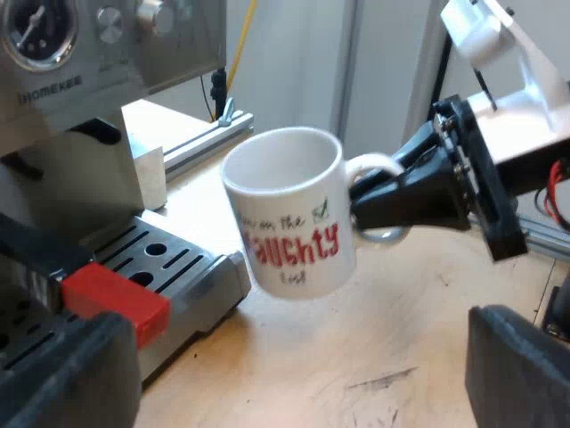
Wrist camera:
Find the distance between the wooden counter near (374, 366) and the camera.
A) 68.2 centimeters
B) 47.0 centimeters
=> B)
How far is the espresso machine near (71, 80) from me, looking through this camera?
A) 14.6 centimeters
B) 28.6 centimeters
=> B)
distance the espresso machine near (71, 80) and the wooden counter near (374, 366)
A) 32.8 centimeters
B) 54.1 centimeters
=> A)
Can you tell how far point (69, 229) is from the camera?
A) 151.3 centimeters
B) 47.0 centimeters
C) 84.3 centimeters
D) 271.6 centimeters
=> B)
